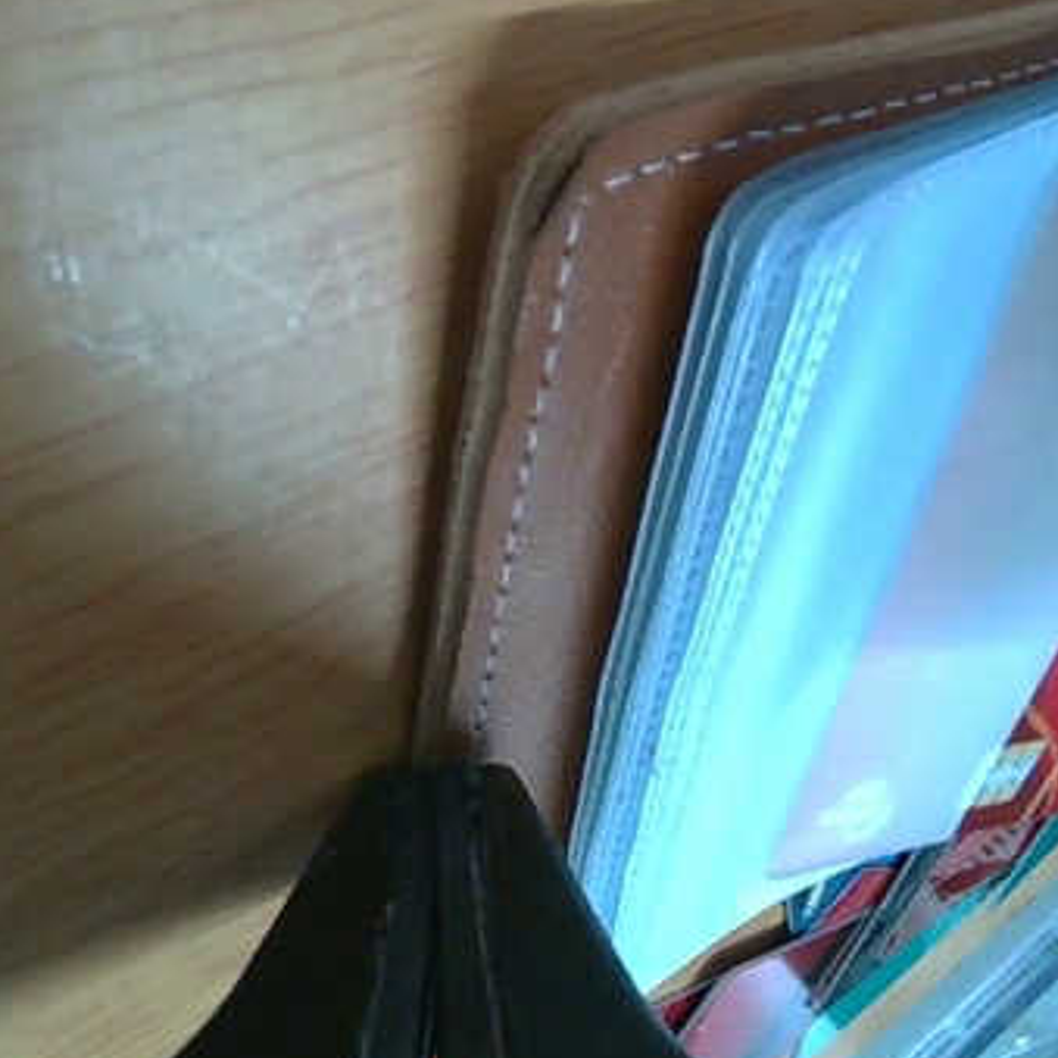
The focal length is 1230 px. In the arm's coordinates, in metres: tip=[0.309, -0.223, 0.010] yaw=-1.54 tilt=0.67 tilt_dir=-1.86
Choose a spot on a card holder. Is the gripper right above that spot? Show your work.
Card holder: at (619, 188)
Spot straight below the gripper: (408, 797)
Gap right in the picture ≈ 0.013 m
Gap up in the picture ≈ 0.053 m
Picture right, in the arm's axes = (cos(yaw), sin(yaw)) = (cos(-1.54), sin(-1.54)) = (0.031, -1.000)
Picture up, in the arm's axes = (-sin(yaw), cos(yaw)) = (1.000, 0.031)
Move = gap right × picture right + gap up × picture up = 0.013 × (0.031, -1.000) + 0.053 × (1.000, 0.031) = (0.053, -0.011) m
New position = tip + move = (0.309, -0.223) + (0.053, -0.011) = (0.362, -0.234) m
Length of the move = √(0.053² + (-0.011)²) = 0.054 m
Lined up (within 0.02 m)? 0.054 ≥ 0.02, so no
